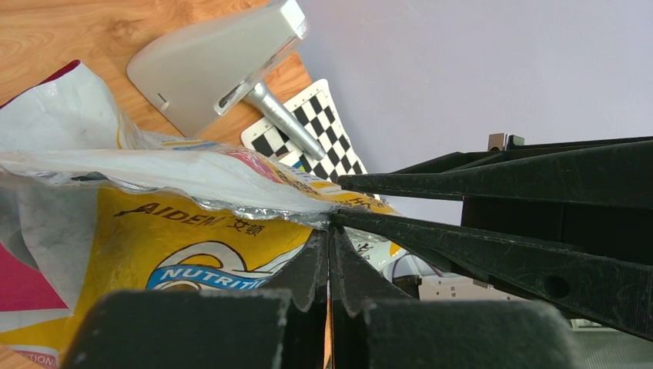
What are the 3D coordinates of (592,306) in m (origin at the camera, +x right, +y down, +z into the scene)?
(0.083, 0.038, 0.105)

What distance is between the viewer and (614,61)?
0.587 metres

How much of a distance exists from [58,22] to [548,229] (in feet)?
1.463

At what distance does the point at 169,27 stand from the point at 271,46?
0.204m

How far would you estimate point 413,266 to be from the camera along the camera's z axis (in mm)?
609

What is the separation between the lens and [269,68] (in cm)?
35.2

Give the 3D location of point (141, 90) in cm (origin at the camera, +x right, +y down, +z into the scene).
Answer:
(-22.0, -11.3, 38.0)

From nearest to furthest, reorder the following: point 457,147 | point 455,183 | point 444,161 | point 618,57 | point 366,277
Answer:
point 366,277, point 455,183, point 444,161, point 618,57, point 457,147

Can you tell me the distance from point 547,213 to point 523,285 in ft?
0.116

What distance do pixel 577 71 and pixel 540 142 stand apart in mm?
150

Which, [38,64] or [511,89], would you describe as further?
[511,89]

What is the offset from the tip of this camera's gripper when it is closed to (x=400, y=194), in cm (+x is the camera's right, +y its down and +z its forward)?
(2.8, -1.5, -1.9)

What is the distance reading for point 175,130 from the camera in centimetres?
41.2

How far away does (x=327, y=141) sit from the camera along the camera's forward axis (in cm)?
71.7

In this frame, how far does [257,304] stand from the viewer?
3.3 cm

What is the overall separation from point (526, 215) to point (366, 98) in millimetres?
672

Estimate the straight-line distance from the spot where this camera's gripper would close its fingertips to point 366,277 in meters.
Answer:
0.065

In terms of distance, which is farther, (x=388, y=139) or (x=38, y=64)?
(x=388, y=139)

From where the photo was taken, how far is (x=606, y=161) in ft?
0.348

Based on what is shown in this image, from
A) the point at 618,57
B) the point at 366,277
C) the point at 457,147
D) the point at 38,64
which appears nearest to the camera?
the point at 366,277

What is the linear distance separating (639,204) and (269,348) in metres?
0.124

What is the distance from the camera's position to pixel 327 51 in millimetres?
743

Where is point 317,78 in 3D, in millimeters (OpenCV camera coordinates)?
(-36, -260, 786)

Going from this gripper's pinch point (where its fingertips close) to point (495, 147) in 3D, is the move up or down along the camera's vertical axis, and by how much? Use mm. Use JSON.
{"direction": "up", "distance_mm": 38}

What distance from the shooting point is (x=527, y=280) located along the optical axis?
0.114 m

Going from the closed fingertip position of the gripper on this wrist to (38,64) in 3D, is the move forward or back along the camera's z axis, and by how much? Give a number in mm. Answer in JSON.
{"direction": "forward", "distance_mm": 155}

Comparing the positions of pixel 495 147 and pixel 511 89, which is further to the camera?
pixel 511 89
